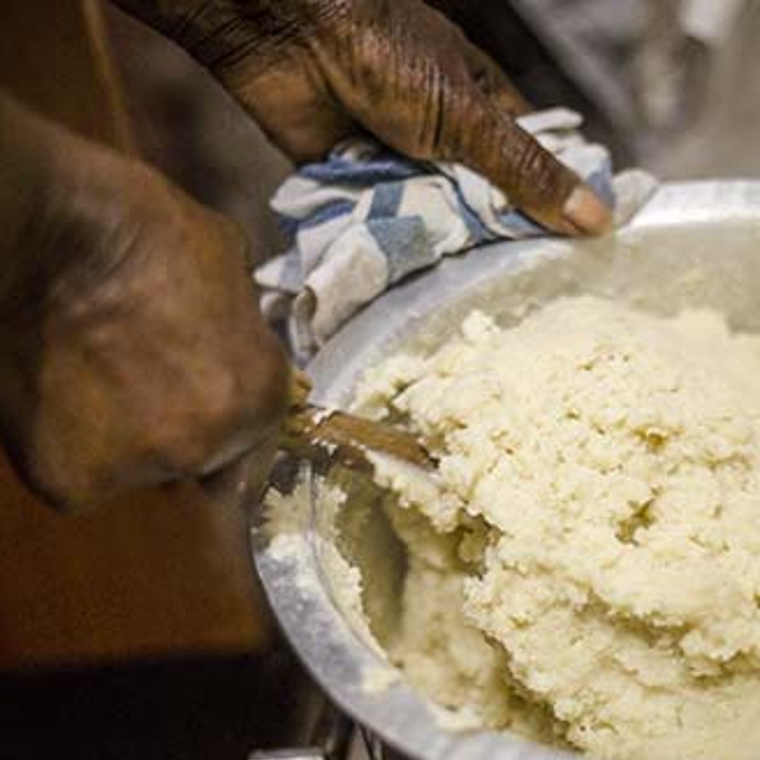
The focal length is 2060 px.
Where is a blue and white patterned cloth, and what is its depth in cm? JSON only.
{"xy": [404, 221], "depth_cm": 88.3}
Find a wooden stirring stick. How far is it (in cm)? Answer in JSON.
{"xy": [348, 439], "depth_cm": 83.3}
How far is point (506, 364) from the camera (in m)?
0.849
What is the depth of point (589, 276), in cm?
92.5
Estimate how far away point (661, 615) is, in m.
0.792
